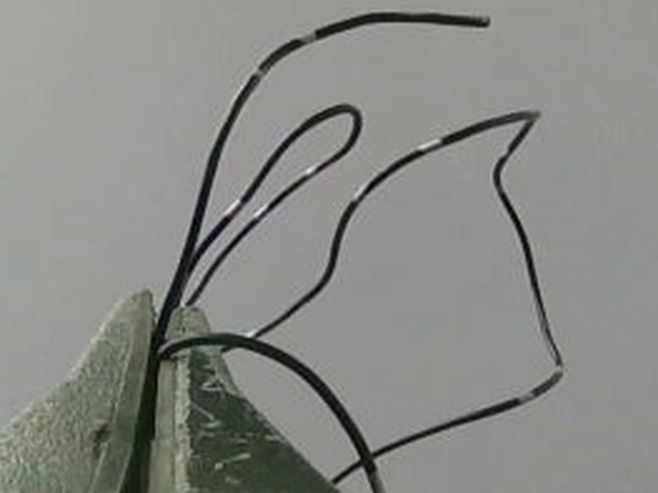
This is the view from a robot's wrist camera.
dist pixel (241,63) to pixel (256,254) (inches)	6.9
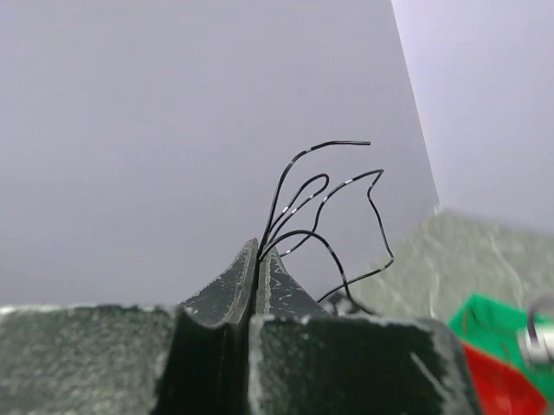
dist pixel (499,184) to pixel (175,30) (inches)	35.7
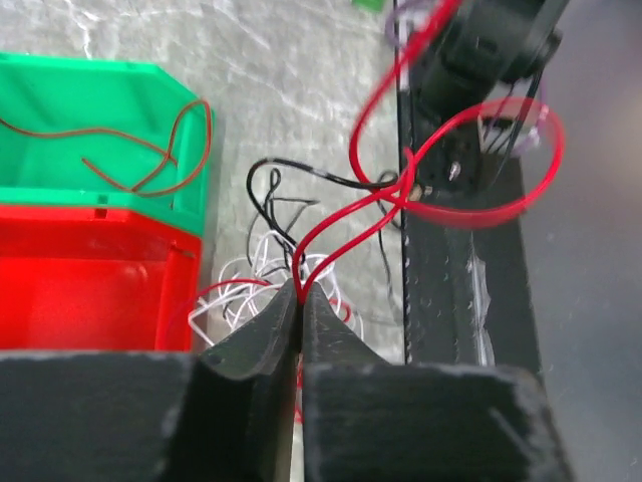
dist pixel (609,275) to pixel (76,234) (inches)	18.0
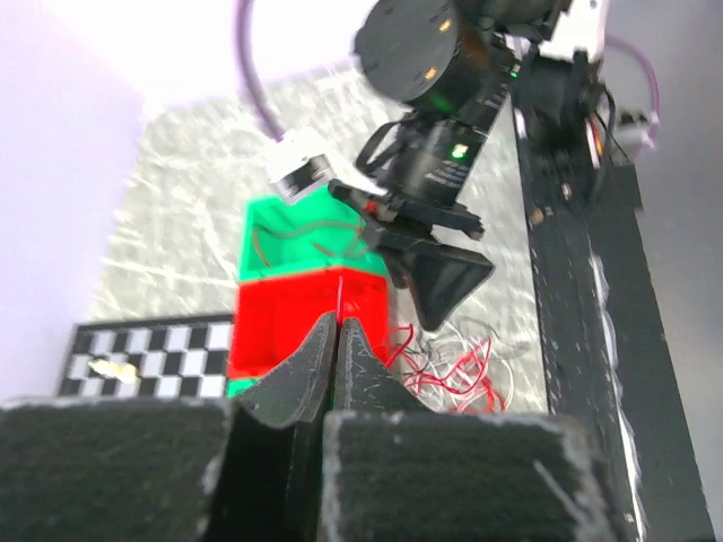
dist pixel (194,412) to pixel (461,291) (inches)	12.6
